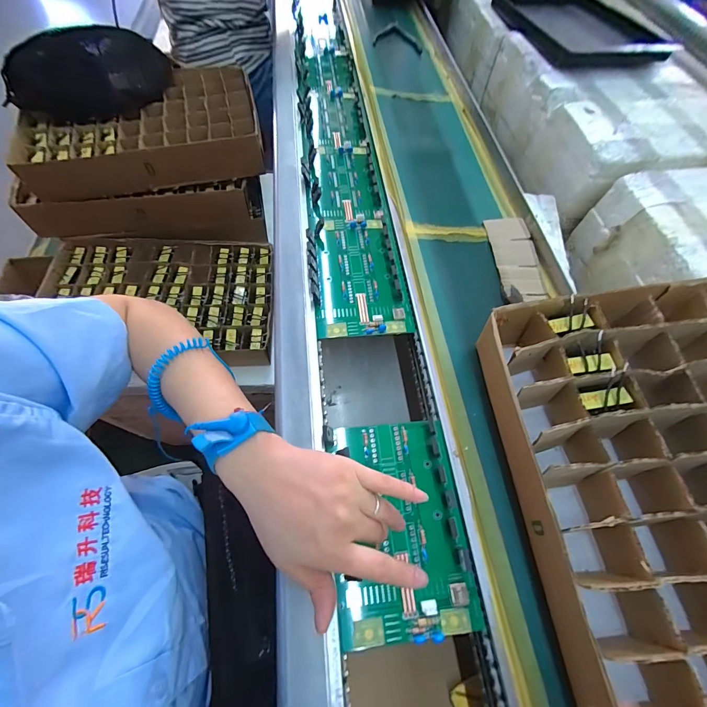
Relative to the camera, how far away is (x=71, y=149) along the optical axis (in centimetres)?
55.8

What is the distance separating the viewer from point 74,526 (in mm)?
210

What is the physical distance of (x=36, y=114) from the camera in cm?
58.1

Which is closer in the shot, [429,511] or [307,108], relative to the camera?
[429,511]

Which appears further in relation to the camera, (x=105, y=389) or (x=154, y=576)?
(x=105, y=389)

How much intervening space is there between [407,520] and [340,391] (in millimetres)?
205

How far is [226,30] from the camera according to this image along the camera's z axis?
2.855ft

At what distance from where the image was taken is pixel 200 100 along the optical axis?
0.627m

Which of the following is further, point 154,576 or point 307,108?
point 307,108

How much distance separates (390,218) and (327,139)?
0.226 meters

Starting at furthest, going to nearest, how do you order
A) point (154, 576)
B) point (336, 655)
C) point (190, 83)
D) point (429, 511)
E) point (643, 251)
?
point (190, 83)
point (643, 251)
point (429, 511)
point (336, 655)
point (154, 576)

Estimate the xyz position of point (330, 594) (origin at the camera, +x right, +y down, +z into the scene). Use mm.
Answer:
(-16, 167, 225)

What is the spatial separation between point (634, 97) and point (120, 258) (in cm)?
98.5

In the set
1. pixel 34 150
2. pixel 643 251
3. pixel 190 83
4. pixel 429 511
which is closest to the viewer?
pixel 429 511

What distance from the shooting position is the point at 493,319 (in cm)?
32.3

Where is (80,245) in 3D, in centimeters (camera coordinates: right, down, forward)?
(-54.5, -21.6, 65.1)

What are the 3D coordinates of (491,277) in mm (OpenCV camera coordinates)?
(191, -105, 449)

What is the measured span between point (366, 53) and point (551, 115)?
460mm

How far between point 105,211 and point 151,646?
2.271 ft

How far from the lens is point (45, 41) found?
0.563 meters

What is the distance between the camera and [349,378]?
479mm

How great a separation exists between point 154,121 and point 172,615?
75.6 cm

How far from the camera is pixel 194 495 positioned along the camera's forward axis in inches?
16.79
